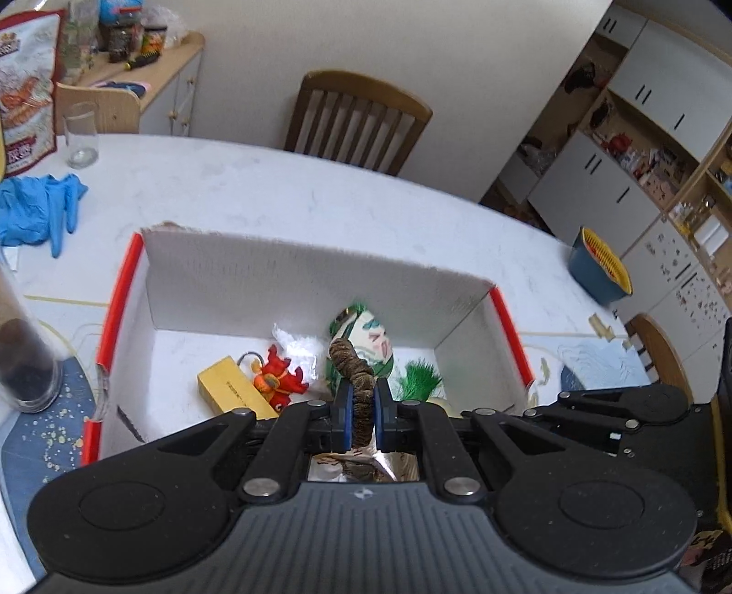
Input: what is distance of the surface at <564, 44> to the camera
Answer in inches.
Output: about 33.3 inches
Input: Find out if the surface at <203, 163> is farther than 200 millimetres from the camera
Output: yes
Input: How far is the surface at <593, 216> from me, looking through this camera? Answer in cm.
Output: about 194.6 centimetres
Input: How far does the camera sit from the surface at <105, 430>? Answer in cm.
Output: about 11.7 centimetres
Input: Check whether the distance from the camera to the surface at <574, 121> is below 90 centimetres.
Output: no
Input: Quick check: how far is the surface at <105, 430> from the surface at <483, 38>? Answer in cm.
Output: about 132.3 centimetres
